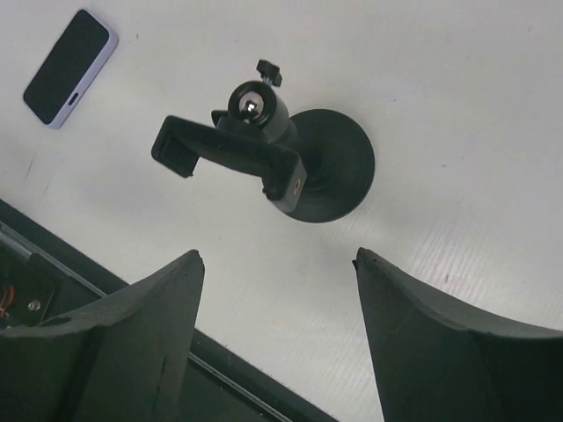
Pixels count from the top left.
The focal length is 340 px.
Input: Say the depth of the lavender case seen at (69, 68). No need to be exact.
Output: Estimated at 43 cm.
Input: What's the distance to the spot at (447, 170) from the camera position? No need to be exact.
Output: The depth is 31 cm.
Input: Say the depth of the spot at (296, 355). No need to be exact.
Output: Roughly 34 cm.
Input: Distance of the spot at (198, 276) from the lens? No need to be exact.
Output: The camera is 14 cm from the spot at (198, 276).
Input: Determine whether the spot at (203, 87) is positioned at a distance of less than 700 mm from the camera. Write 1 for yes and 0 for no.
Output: 1
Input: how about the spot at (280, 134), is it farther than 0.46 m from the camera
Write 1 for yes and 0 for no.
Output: 0
